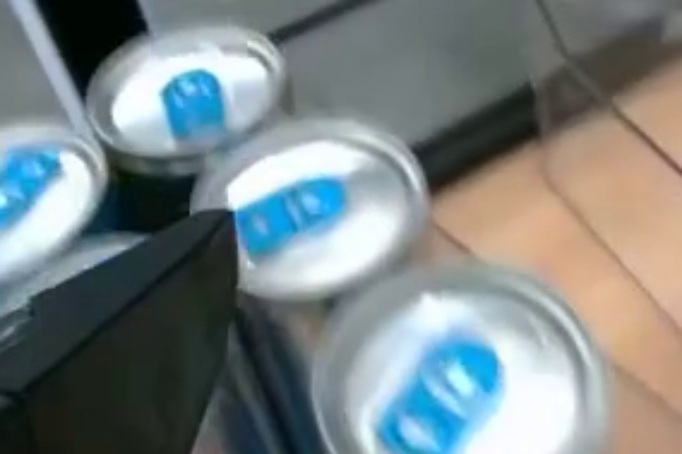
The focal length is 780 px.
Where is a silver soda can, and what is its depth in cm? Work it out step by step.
Position in the image: (459, 368)
Endpoints: (313, 399), (606, 399)
Apparent span = 606 - 313 = 293 px
True span ≈ 5.2 cm
Depth = focal length · true span / apparent span = 780 · 5.2 / 293 = 13.8 cm
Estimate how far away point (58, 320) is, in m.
0.07
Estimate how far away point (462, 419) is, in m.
0.14
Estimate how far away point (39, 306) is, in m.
0.07
